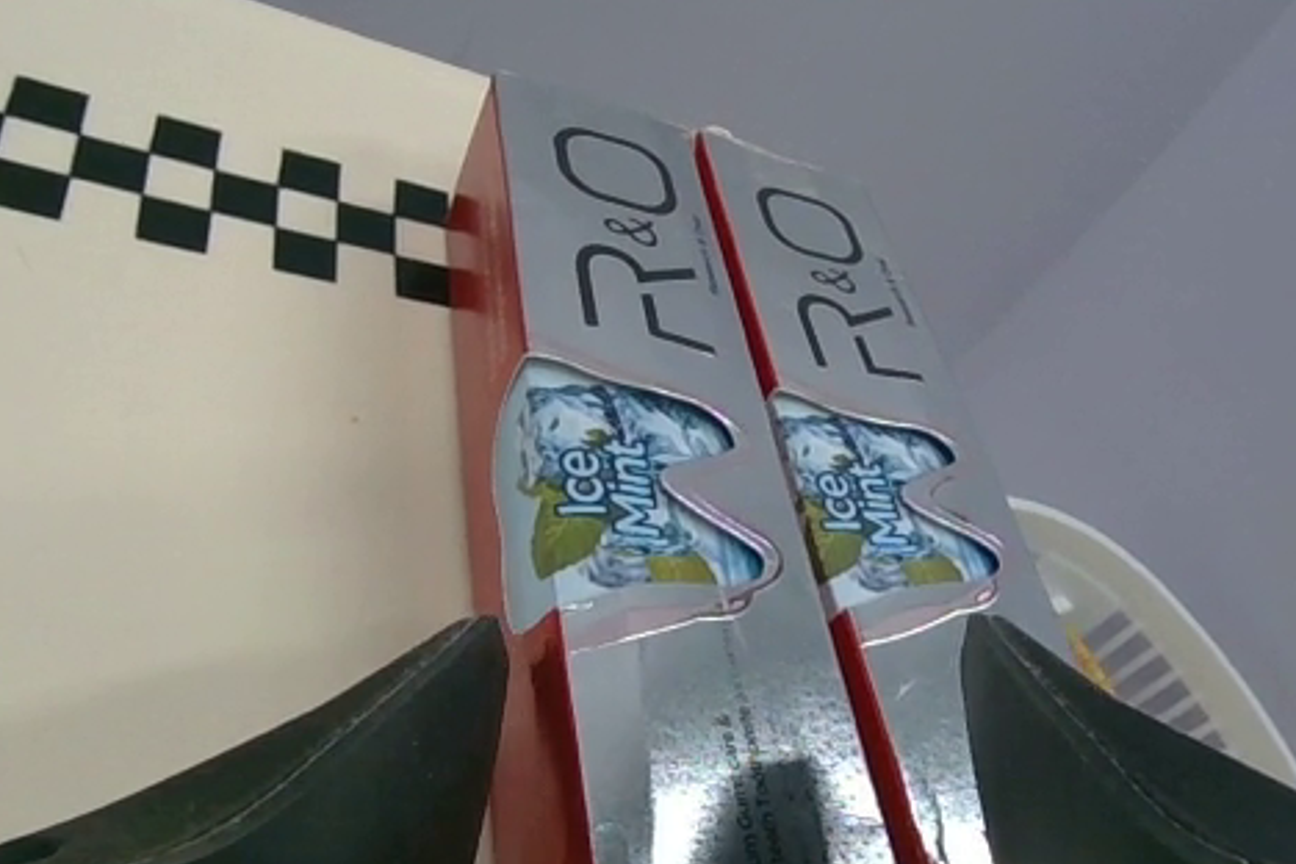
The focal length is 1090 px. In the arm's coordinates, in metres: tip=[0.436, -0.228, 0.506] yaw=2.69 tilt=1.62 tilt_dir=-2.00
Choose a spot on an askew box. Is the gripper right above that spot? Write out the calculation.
Askew box: pixel (918, 546)
Where the gripper would land: (705, 667)
Error right in the picture ≈ 0.039 m
Error up in the picture ≈ 0.037 m
Picture right, in the arm's axes = (cos(yaw), sin(yaw)) = (cos(2.69), sin(2.69)) = (-0.900, 0.436)
Picture up, in the arm's axes = (-sin(yaw), cos(yaw)) = (-0.436, -0.900)
Move = error right × picture right + error up × picture up = 0.039 × (-0.900, 0.436) + 0.037 × (-0.436, -0.900) = (-0.051, -0.016) m
Target = tip + move = (0.436, -0.228) + (-0.051, -0.016) = (0.385, -0.244) m
Distance to move = √((-0.051)² + (-0.016)²) = 0.053 m
Lined up (within 0.02 m)? 0.053 ≥ 0.02, so no
